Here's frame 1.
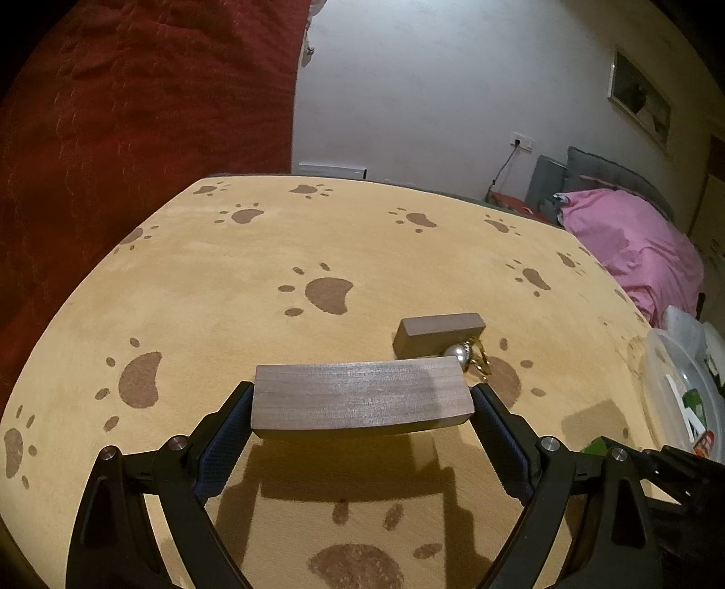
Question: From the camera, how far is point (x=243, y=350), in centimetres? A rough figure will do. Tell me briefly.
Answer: It's roughly 17 cm from the lens.

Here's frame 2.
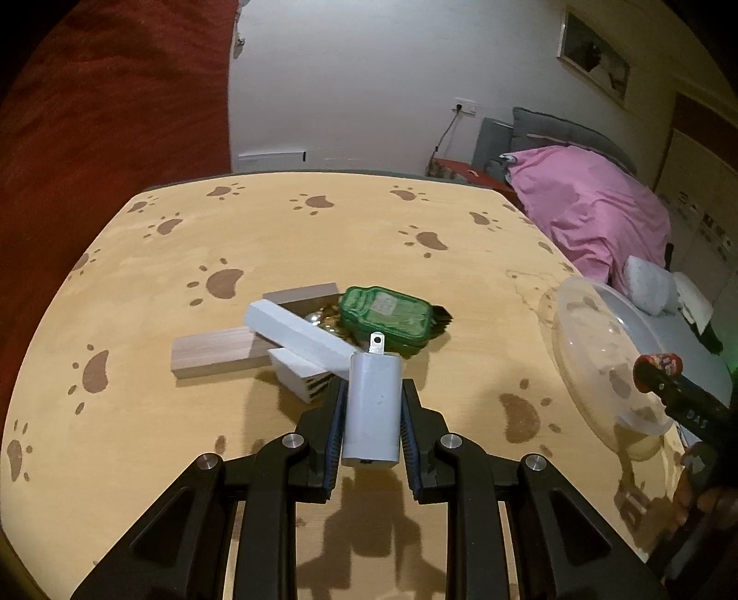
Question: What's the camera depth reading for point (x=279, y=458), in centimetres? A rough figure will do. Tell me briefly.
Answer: 7 cm, roughly.

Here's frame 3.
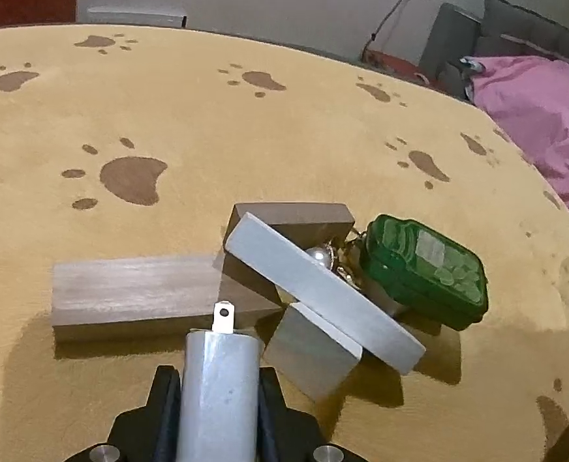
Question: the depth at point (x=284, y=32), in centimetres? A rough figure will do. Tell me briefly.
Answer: 159 cm or so.

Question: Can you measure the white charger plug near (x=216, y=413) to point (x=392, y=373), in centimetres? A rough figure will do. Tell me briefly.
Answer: Around 10 cm.

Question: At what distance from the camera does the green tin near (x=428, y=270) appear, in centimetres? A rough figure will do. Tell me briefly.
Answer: The green tin near (x=428, y=270) sits about 17 cm away.

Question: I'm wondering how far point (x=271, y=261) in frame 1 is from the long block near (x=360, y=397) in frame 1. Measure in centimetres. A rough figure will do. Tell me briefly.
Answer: It comes to 18 cm.

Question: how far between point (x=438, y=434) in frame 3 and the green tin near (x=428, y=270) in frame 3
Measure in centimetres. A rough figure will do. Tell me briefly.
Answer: Approximately 7 cm.

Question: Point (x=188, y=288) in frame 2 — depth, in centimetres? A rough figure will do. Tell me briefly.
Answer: Its depth is about 24 cm.

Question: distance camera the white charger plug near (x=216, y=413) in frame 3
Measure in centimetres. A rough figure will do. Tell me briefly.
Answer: The depth is 10 cm.

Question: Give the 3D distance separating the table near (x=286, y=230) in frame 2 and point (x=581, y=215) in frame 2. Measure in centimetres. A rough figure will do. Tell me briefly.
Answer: Somewhere around 127 cm.

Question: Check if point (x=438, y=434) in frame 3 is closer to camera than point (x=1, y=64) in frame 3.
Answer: yes

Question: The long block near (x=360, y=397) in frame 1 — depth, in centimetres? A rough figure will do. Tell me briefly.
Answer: Estimated at 11 cm.

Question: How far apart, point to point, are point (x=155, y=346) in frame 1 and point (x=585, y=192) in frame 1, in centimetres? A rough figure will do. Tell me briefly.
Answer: Roughly 199 cm.

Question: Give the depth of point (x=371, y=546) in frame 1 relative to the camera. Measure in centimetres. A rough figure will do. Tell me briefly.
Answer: The camera is 9 cm from point (x=371, y=546) in frame 1.

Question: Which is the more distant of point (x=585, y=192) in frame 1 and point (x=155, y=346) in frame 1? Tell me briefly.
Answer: Probably point (x=585, y=192) in frame 1.

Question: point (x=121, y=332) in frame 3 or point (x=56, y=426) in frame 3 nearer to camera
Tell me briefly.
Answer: Point (x=56, y=426) in frame 3 is closest.

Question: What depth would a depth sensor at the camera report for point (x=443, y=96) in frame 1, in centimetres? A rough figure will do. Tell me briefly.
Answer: 121 cm, roughly.

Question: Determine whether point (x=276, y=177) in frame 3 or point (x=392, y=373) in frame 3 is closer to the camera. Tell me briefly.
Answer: Point (x=392, y=373) in frame 3, I think.

